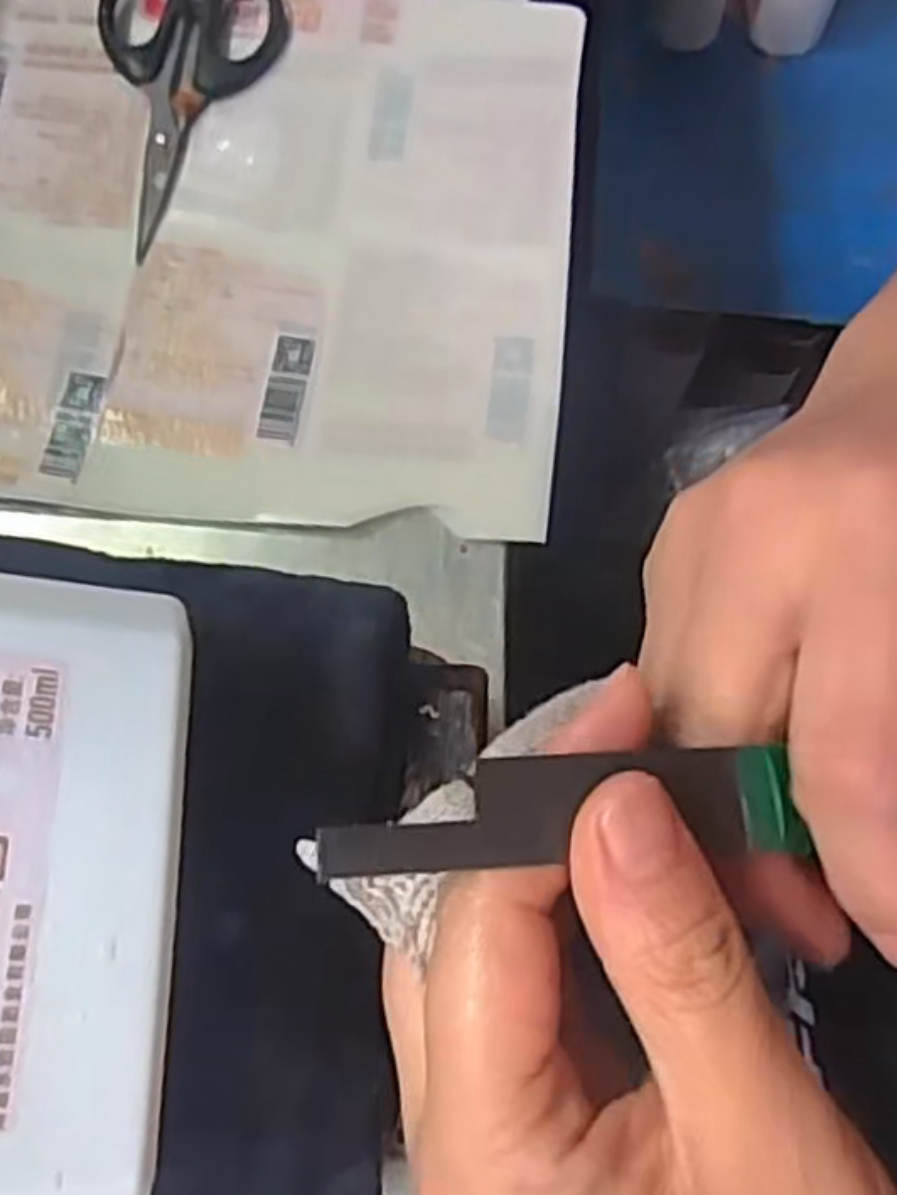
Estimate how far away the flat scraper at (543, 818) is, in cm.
16.3
